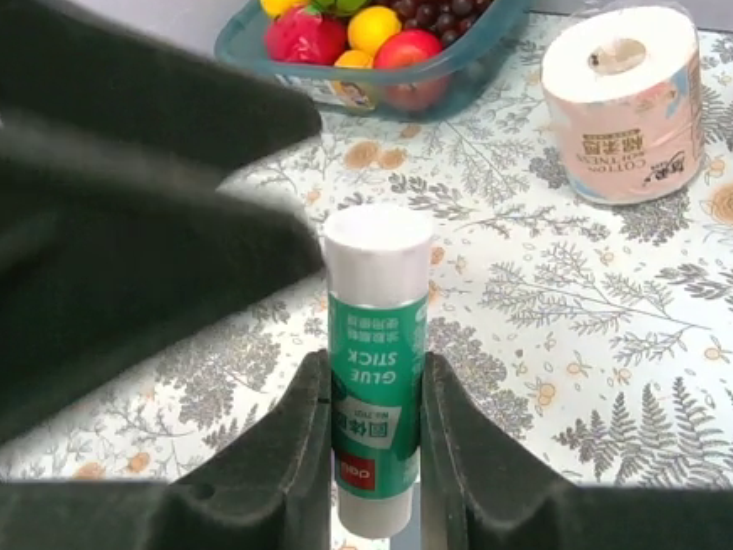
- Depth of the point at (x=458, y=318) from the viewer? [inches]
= 20.3
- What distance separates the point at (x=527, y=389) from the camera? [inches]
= 18.0
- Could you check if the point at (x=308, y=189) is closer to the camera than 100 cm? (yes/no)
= yes
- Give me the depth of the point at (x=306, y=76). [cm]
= 67.7
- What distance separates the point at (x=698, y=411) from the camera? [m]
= 0.399
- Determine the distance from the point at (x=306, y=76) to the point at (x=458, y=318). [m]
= 0.315
